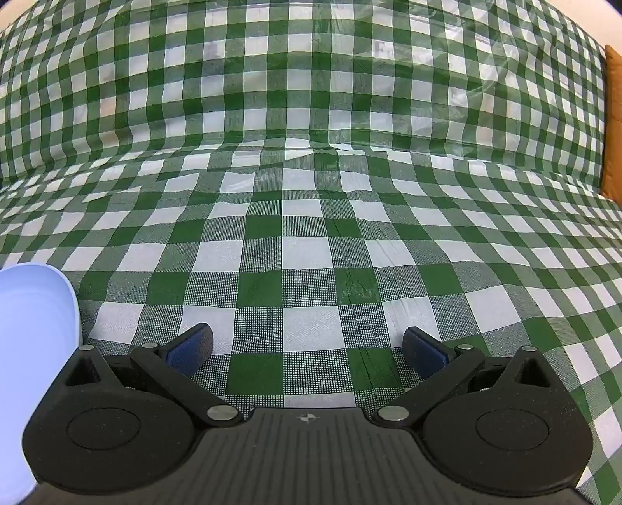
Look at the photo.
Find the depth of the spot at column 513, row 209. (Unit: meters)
0.281 meters
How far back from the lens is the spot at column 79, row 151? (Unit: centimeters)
35.2 centimeters
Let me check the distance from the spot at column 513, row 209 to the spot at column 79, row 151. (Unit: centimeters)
64.7 centimeters
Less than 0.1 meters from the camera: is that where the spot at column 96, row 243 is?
no
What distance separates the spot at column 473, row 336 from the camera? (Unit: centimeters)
14.4 centimeters
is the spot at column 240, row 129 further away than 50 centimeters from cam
no
